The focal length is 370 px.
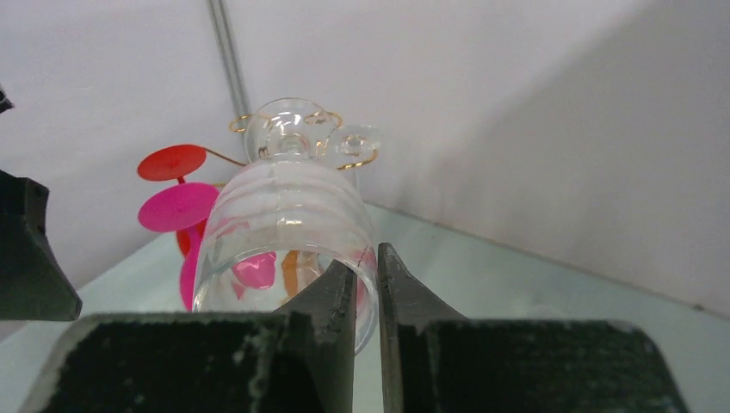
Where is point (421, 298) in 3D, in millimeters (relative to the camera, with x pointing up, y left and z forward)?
(-22, -13, 89)

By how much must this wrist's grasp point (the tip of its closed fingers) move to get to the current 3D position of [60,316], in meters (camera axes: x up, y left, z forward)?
(-0.051, 0.193, 0.081)

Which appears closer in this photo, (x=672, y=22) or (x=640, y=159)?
(x=672, y=22)

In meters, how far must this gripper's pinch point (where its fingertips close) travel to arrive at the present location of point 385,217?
0.73

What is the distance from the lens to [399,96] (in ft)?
2.44

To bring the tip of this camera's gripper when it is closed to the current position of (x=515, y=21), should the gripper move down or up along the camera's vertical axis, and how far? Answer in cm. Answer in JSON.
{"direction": "up", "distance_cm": 30.7}

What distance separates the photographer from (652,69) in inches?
20.42

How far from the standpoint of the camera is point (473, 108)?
0.68 m

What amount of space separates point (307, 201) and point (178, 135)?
2.789 feet

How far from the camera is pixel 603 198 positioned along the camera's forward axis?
25.52 inches

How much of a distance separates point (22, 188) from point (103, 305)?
533mm

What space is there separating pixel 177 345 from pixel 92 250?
92.4cm

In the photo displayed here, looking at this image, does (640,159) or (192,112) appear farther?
(192,112)

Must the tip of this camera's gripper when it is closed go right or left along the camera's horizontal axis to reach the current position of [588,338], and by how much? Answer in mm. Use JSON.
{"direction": "right", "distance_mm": 20}

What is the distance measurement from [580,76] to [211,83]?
789 millimetres

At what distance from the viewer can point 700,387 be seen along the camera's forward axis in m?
0.54

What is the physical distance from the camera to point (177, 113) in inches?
33.20

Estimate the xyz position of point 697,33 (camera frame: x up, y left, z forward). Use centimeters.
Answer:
(22.5, -42.9, 47.8)

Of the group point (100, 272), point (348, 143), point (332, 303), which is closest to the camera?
point (332, 303)

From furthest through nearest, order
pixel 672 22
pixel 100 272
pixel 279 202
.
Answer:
pixel 100 272 → pixel 672 22 → pixel 279 202

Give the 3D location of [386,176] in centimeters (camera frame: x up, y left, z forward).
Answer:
(7.1, -4.4, 87.5)

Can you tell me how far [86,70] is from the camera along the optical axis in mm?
667

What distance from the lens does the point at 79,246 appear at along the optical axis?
740 millimetres

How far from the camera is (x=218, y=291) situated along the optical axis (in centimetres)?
13.5

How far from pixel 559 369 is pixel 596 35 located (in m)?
0.65

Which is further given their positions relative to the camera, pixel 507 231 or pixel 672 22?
pixel 507 231
